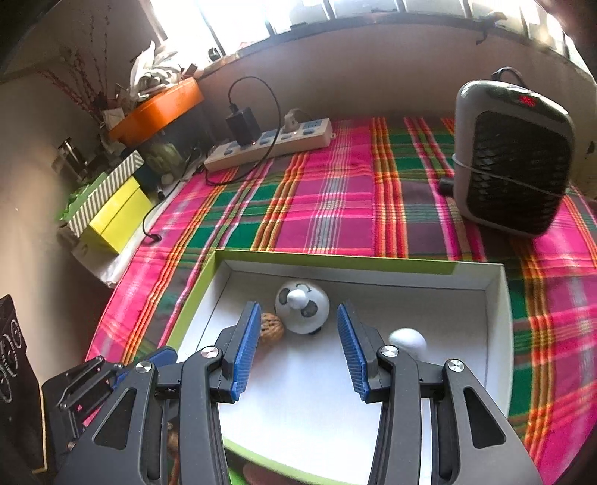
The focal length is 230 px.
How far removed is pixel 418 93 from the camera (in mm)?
318

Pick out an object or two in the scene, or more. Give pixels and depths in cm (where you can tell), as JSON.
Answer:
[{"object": "small grey heater", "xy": [515, 160]}, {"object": "panda toy", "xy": [302, 312], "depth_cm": 16.0}, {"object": "power strip", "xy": [266, 142]}, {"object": "walnut", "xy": [271, 330], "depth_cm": 15.6}]

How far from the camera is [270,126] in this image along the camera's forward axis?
486mm

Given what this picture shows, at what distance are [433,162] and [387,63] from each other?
241mm

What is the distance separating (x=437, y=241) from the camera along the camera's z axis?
177 millimetres

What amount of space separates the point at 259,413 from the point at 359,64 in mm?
529

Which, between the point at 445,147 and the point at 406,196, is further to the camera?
the point at 445,147

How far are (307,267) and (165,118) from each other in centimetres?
46.0

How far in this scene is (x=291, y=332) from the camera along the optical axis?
0.170 m

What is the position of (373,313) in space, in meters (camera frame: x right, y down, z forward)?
(0.057, 0.047, 0.158)

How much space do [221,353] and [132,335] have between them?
0.800 feet

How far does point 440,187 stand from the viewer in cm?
20.9

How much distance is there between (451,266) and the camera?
128mm

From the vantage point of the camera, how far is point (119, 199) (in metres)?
0.361

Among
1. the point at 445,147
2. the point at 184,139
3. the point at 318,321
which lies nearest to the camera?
the point at 318,321

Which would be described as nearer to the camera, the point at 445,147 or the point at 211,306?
the point at 211,306

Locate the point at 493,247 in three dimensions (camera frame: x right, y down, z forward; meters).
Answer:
(0.176, -0.002, 0.150)

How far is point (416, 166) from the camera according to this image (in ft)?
0.817
